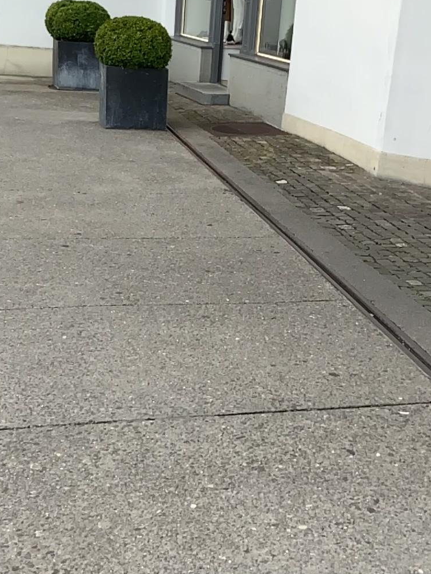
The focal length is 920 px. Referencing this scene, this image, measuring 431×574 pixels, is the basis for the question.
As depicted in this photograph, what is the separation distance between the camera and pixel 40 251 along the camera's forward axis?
15.6 feet

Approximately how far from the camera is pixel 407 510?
260cm

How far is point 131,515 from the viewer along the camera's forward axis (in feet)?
8.31

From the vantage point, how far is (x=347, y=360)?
3.65 m

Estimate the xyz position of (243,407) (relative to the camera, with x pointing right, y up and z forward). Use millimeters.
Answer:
(98, -420, 3208)

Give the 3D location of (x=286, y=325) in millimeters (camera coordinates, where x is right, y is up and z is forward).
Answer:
(308, -167, 3969)

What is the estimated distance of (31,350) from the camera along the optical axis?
3.57 m

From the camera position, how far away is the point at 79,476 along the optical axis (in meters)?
2.72

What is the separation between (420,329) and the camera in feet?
13.0

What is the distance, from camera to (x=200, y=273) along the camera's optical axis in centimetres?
458

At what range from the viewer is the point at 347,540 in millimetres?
2447
